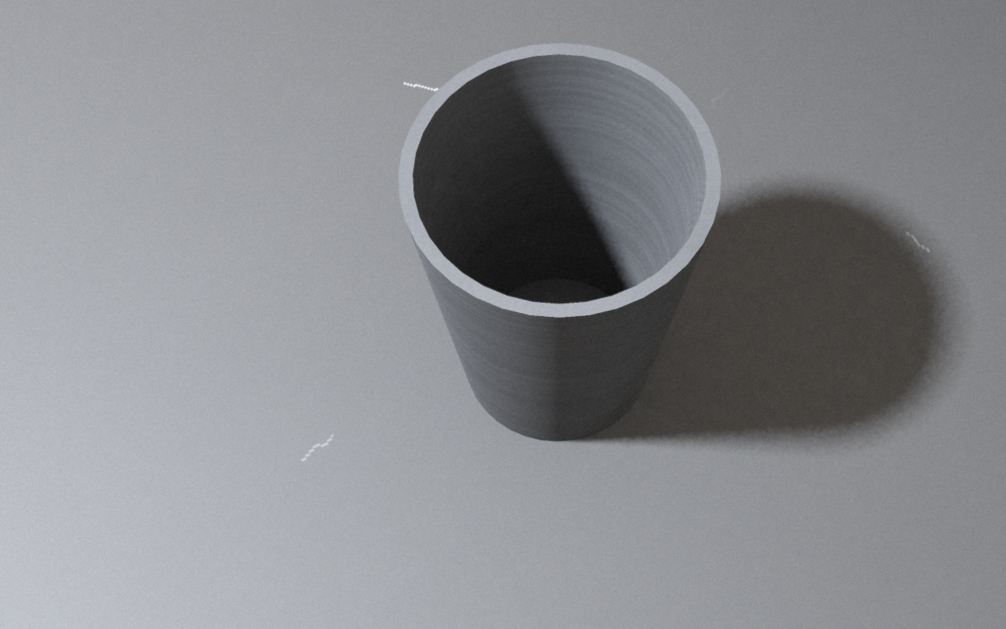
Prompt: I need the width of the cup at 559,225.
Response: 64 mm

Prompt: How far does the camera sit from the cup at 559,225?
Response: 400 mm

